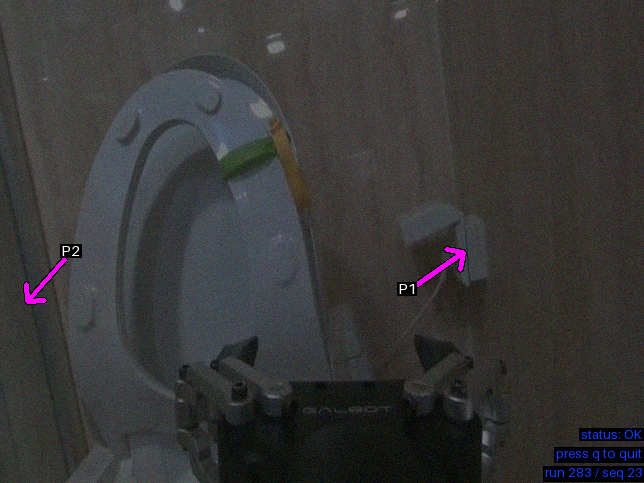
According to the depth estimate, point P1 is 660 millimetres from the camera.
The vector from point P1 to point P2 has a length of 1094 millimetres.
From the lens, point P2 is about 871 millimetres away.
